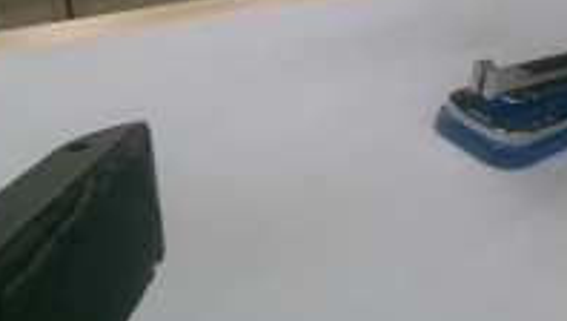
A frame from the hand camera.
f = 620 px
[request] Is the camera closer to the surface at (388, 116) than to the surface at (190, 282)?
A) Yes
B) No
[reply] B) No
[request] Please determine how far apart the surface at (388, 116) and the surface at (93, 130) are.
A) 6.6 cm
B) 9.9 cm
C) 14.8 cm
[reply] C) 14.8 cm
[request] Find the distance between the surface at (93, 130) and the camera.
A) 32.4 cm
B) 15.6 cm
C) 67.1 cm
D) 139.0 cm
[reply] A) 32.4 cm
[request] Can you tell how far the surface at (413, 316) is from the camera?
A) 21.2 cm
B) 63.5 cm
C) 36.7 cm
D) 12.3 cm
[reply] A) 21.2 cm
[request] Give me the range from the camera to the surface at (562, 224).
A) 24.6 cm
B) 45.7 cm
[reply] A) 24.6 cm
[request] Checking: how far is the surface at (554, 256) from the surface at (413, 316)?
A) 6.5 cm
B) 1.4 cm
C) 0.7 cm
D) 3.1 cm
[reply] A) 6.5 cm
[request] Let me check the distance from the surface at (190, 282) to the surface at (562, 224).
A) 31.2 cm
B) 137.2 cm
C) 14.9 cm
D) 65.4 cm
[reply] C) 14.9 cm
